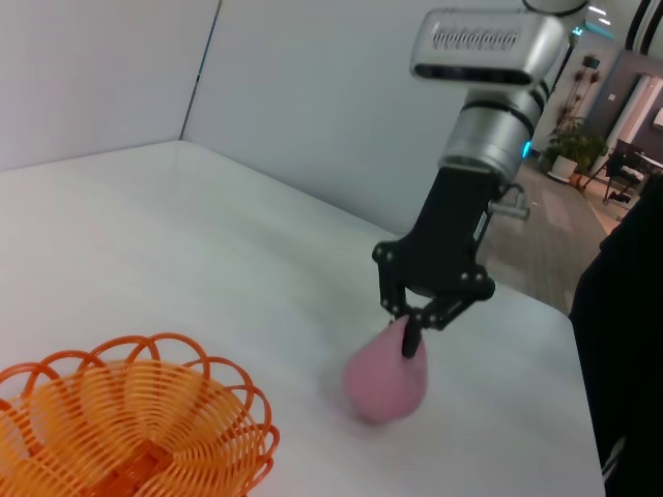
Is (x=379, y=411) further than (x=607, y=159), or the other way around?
(x=607, y=159)

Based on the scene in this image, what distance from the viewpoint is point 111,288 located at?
48.1 centimetres

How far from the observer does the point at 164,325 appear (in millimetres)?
462

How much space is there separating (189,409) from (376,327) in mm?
272

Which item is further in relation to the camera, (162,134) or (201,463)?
(162,134)

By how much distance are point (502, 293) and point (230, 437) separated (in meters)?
0.534

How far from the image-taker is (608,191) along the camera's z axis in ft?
13.386

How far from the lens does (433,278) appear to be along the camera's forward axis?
0.397 meters

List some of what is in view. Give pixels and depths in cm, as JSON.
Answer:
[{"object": "peach", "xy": [385, 375], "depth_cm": 41.4}]

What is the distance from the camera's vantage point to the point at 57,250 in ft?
1.648

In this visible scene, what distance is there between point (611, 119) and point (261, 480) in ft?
13.876

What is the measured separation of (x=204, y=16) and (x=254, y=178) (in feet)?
0.709

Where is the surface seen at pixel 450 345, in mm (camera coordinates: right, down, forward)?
(120, 90, 603)

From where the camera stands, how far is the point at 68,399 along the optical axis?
0.306 m

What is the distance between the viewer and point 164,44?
753 millimetres

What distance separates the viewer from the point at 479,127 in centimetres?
41.0

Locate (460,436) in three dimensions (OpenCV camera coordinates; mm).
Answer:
(101, 138, 471)

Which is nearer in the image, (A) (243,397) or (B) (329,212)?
(A) (243,397)
